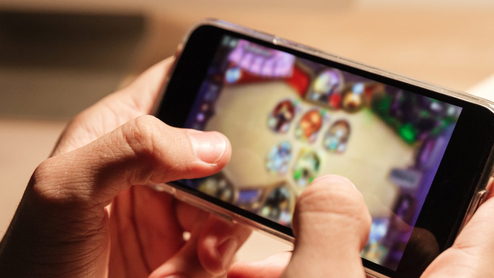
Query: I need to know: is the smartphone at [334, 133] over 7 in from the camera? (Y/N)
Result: Y
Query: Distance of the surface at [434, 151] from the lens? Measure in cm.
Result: It's 31.5 cm away.
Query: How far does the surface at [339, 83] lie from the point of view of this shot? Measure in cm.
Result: I'd estimate 34.2 cm.
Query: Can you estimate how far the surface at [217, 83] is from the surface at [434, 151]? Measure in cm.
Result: It's about 10.6 cm.
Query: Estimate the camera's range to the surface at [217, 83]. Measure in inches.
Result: I'd say 14.3 in.
